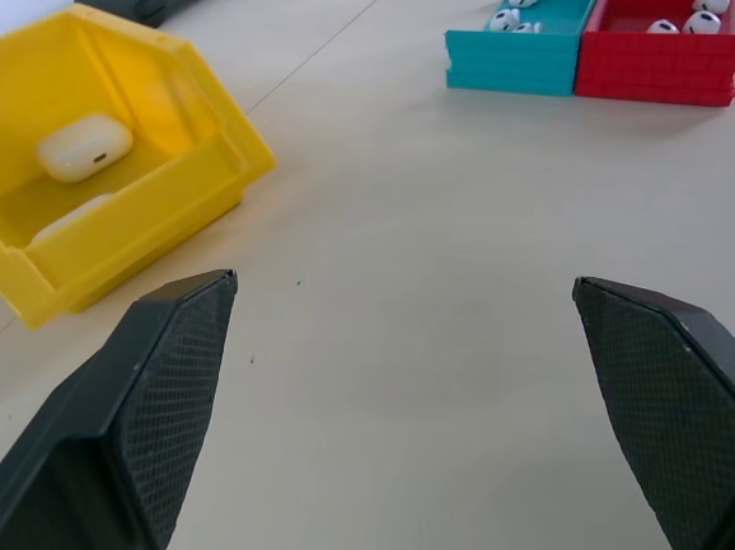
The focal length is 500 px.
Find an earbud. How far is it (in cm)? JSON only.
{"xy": [82, 149], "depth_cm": 29.6}
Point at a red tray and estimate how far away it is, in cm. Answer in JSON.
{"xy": [627, 61], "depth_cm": 26.1}
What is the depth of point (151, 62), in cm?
26.2
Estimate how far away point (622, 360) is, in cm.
8.3
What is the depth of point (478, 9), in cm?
41.2
